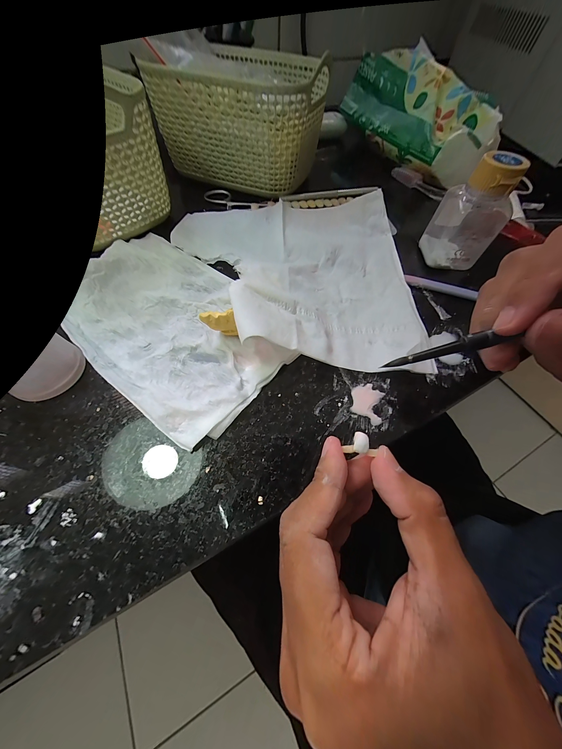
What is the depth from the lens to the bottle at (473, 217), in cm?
18.9
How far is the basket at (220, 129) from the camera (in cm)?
25.2
